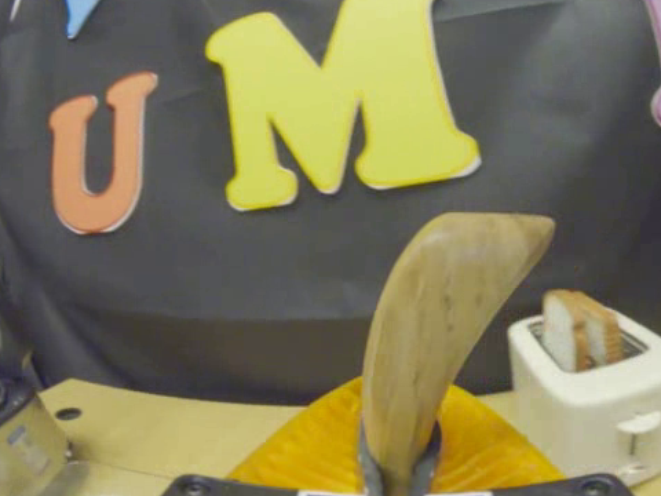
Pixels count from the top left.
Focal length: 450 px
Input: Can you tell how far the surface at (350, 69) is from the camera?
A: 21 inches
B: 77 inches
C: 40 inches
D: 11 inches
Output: A
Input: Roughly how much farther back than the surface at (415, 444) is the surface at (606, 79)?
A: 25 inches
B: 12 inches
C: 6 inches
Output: B
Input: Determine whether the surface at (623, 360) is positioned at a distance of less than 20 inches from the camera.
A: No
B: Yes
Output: B
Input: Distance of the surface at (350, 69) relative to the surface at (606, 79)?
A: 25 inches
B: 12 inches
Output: B
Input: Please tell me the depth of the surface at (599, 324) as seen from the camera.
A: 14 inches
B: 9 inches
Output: A
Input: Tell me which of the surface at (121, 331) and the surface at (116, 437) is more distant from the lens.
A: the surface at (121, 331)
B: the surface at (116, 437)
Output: A
